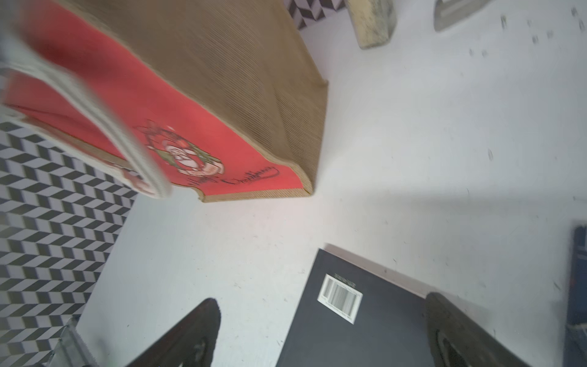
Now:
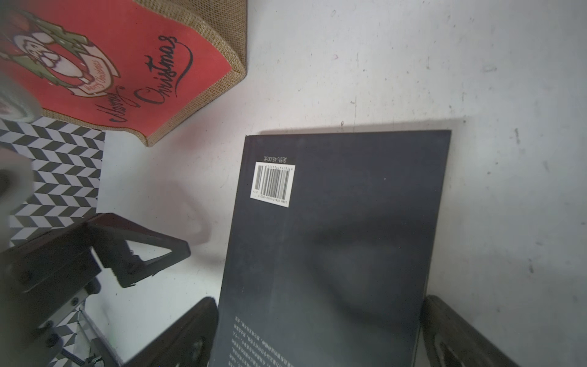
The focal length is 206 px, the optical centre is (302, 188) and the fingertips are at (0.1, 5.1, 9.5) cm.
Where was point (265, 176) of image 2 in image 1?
[334, 290]
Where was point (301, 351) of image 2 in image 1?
out of view
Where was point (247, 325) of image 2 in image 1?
out of view
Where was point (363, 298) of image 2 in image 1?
out of view
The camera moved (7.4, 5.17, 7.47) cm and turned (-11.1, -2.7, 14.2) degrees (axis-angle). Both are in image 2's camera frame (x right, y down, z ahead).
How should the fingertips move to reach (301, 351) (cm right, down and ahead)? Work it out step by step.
In image 1: out of view, so can't triangulate
Depth by eye ~ 11.1 cm
Right of the camera ~ -0.1 cm
Down from the camera ~ 8.2 cm
From the fingertips = (right, down, depth) - fingertips = (-0.1, 8.2, 11.1) - (0.1, 5.1, 9.5) = (-0.2, 3.1, 1.6) cm
Would the fingertips close on that exact spot? no
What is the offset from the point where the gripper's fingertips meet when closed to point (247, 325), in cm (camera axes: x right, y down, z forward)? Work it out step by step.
In image 1: out of view, so can't triangulate
Depth by eye ~ 13.8 cm
Right of the camera ~ -3.7 cm
Down from the camera ~ 8.6 cm
From the fingertips = (right, down, depth) - fingertips = (-3.7, 8.6, 13.8) - (0.1, 5.1, 9.5) = (-3.8, 3.5, 4.3) cm
Would the fingertips close on that exact spot? no
